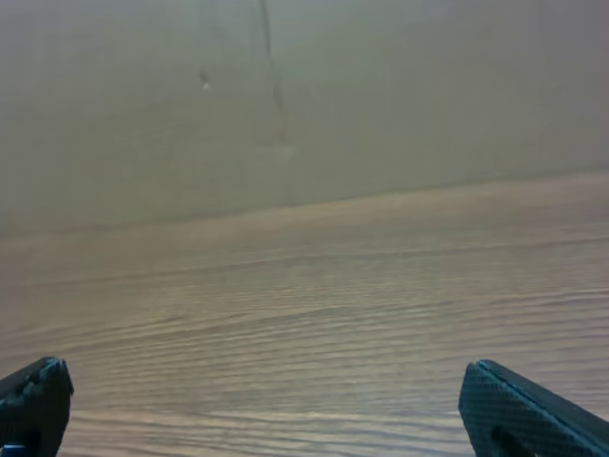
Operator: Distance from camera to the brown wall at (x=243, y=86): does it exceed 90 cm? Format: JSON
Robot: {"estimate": false}
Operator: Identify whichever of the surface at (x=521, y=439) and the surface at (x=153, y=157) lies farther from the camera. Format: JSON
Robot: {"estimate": "surface at (x=153, y=157)"}
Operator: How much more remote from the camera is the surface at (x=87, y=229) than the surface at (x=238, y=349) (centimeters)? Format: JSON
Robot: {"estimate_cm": 32.1}
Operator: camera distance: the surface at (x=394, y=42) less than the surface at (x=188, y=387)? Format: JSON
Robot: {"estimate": false}
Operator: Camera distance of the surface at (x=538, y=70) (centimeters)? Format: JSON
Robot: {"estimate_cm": 54.9}
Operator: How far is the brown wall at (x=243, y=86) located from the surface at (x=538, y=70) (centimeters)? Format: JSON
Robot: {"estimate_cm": 37.6}
